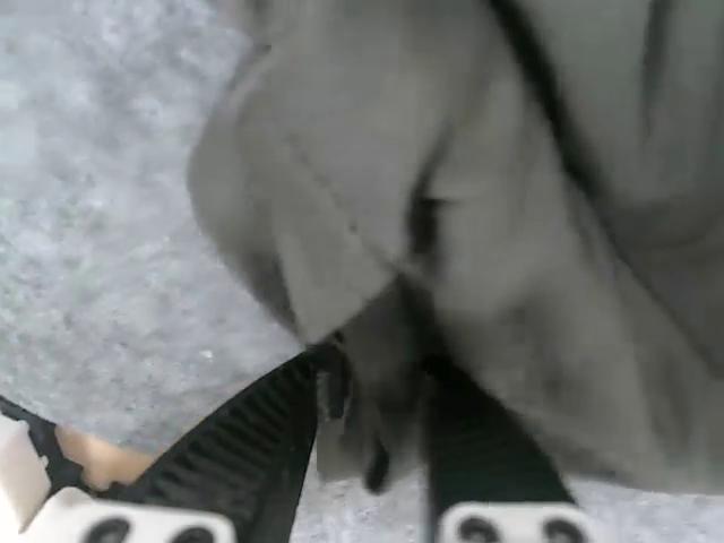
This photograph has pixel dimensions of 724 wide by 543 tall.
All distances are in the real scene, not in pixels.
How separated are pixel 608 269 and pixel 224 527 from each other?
0.272 feet

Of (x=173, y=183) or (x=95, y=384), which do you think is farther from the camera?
(x=95, y=384)

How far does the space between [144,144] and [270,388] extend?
0.056 metres

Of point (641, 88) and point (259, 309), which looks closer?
point (641, 88)

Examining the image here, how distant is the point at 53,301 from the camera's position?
0.390ft

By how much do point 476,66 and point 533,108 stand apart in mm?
13

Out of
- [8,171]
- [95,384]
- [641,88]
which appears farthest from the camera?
[95,384]

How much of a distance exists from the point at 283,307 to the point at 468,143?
52mm

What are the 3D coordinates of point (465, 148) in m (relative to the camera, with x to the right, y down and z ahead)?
(0.016, -0.021, 0.088)

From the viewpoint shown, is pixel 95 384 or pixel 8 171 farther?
pixel 95 384

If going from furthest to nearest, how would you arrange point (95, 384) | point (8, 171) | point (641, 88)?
point (95, 384), point (8, 171), point (641, 88)

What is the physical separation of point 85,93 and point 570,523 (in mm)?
110

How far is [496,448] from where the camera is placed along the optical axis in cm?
9.5

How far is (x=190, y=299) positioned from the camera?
11.4cm

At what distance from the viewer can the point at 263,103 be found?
9.0cm

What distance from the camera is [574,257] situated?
9.9 cm

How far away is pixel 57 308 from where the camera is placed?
4.72 inches

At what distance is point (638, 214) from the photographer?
95 mm

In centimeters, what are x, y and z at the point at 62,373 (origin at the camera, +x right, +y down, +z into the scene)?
(-7.8, 2.6, 12.8)

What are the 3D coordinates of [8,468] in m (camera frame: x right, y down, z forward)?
(-0.100, 0.054, 0.139)

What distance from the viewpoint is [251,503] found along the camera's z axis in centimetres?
8.1

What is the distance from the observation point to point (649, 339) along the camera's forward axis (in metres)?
0.108

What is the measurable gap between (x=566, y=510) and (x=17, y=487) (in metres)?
0.146
